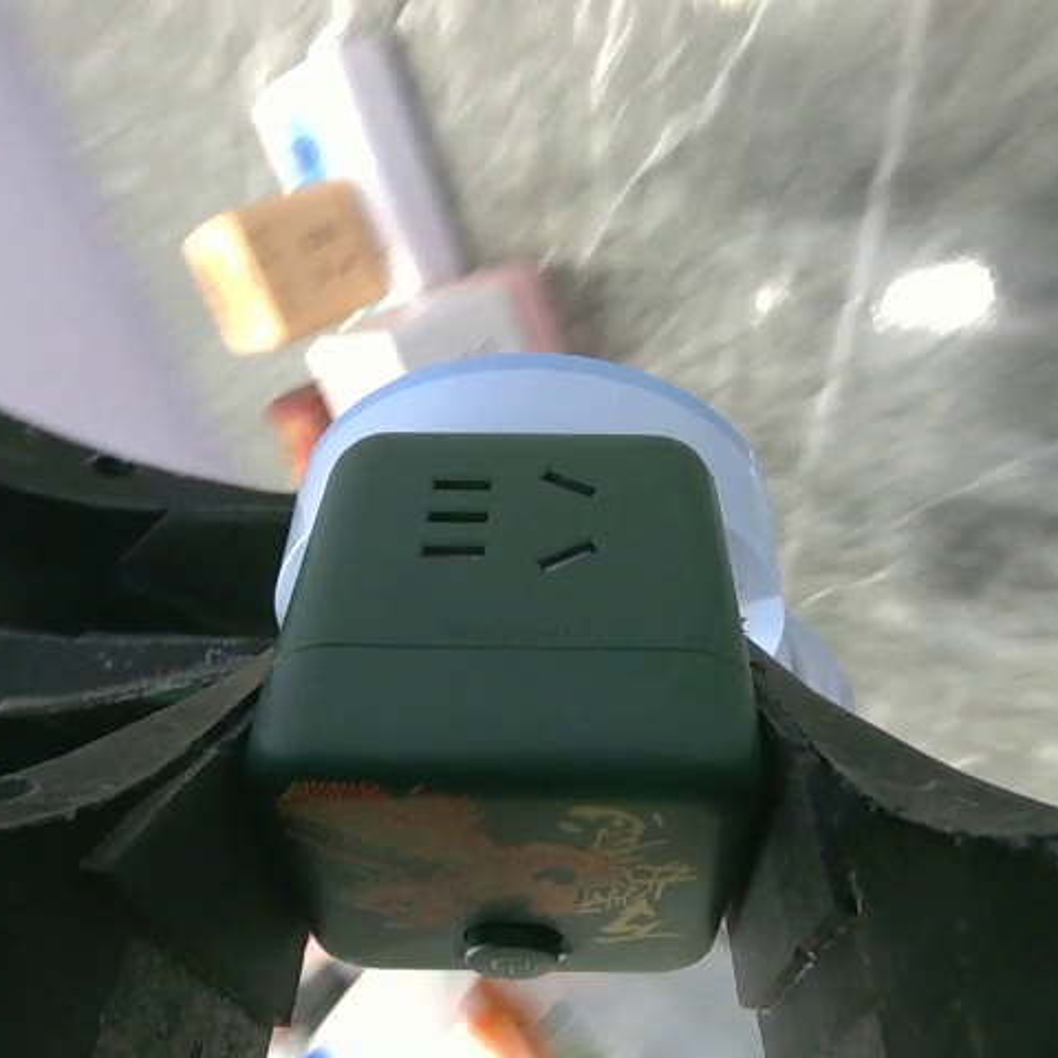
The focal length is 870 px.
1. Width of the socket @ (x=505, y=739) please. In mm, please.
I'd estimate 53 mm.
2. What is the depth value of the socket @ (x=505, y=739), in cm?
I'd estimate 8.7 cm.
